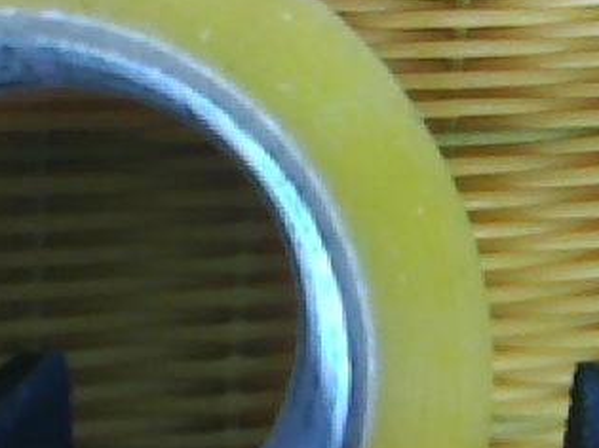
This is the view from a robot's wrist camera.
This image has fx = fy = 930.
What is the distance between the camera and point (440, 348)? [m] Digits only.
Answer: 0.11
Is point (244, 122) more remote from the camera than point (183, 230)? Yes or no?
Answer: no
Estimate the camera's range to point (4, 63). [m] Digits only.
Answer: 0.12
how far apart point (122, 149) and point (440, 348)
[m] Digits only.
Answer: 0.07
